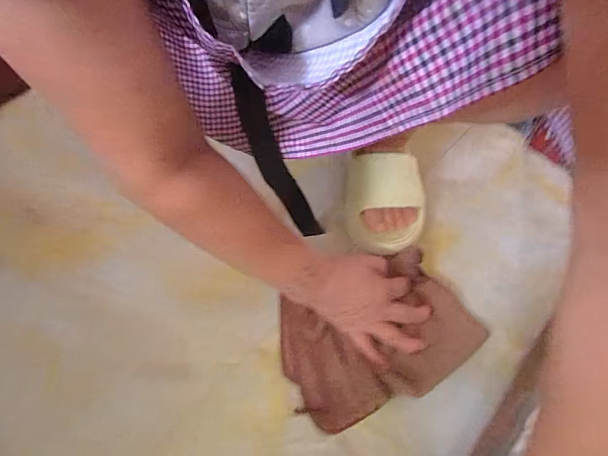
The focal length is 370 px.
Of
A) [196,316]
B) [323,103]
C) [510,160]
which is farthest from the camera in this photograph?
[510,160]

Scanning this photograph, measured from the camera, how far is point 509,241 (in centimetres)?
51.9

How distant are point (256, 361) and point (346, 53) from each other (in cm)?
35.3

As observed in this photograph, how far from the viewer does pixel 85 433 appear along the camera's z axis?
0.386 m

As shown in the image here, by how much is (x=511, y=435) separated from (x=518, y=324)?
0.528ft

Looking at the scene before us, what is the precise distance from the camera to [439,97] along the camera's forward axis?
0.200 metres

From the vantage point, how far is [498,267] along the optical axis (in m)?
0.497

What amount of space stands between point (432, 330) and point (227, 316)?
252 millimetres

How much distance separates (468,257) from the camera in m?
0.504

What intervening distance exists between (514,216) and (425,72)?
1.394 ft

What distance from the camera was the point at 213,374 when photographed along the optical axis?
42.8 cm

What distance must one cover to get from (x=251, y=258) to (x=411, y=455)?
27.1cm

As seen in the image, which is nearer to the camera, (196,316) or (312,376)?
(312,376)

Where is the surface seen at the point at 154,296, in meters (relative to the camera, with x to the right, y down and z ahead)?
(-0.188, 0.086, 0.461)

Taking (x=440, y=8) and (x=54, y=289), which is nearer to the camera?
(x=440, y=8)

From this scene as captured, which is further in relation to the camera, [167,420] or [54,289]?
[54,289]

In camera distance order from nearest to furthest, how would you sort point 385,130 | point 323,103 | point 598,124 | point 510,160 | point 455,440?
1. point 598,124
2. point 385,130
3. point 323,103
4. point 455,440
5. point 510,160

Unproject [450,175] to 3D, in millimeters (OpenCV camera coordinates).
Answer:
(233, -83, 580)

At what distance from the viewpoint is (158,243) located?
48.9 cm

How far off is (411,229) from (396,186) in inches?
2.80

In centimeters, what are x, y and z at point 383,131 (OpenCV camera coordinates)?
(5.4, -6.5, 24.7)

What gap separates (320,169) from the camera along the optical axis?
565 mm

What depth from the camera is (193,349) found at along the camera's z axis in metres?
0.439
